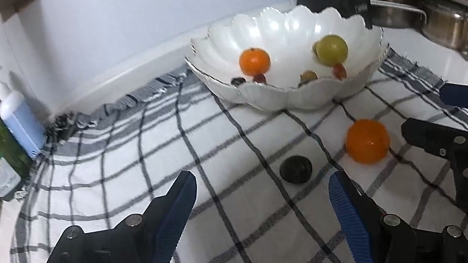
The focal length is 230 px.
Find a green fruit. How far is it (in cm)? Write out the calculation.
Location: (331, 50)
Edge pixels: (326, 35), (336, 63)
Apparent size = √((336 - 326)² + (63 - 35)²) = 30 px
Physical size ≈ 4.4 cm
Distance = focal length × physical size / apparent size = 230 × 4.4 / 30 = 33.7 cm
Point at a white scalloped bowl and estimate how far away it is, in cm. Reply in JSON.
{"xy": [287, 36], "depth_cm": 42.0}
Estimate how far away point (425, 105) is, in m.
0.260
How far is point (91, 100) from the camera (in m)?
0.340
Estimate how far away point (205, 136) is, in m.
0.275
